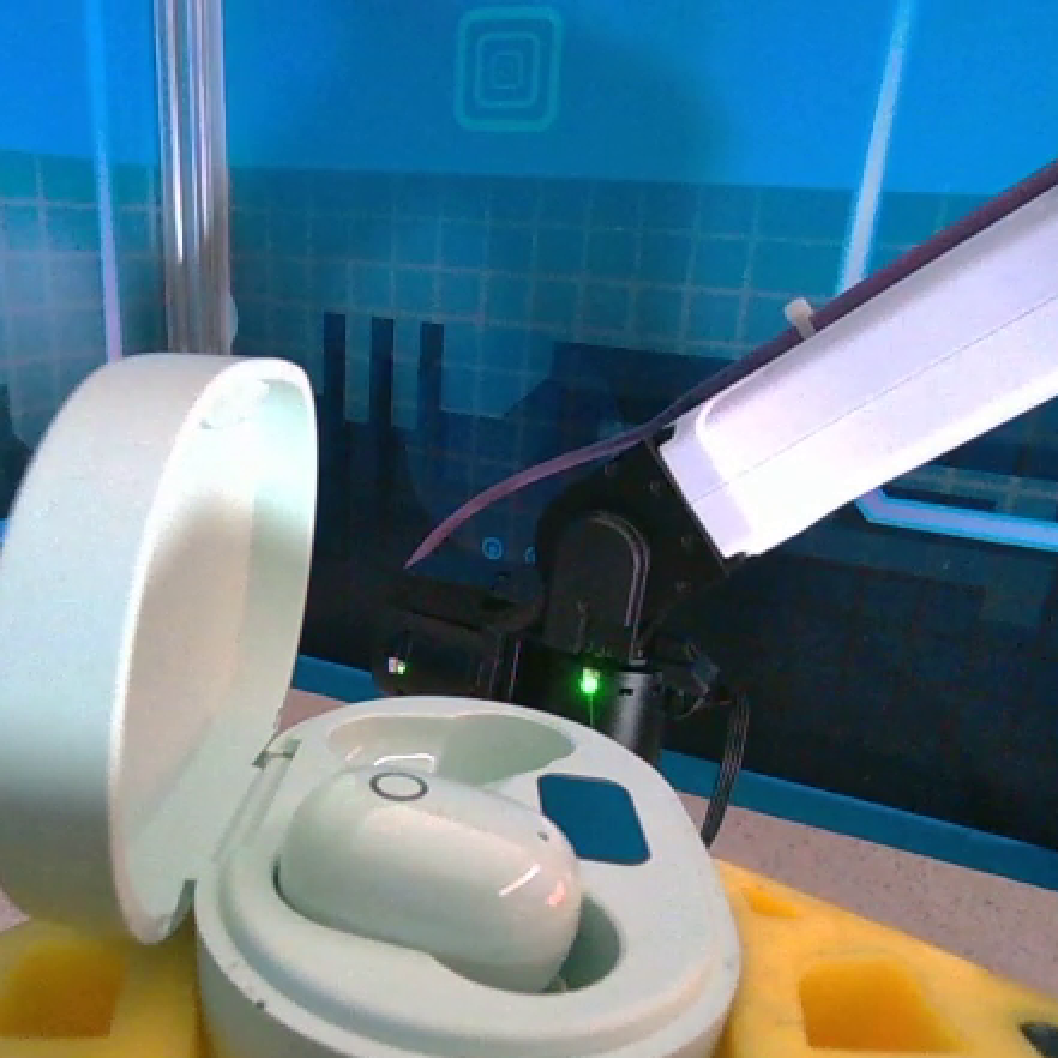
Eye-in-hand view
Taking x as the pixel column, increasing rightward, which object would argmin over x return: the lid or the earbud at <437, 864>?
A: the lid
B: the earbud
A: the lid
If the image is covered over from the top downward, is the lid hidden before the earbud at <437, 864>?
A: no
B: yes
B: yes
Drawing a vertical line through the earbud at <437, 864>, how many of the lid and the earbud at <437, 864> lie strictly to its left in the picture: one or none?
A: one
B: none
A: one
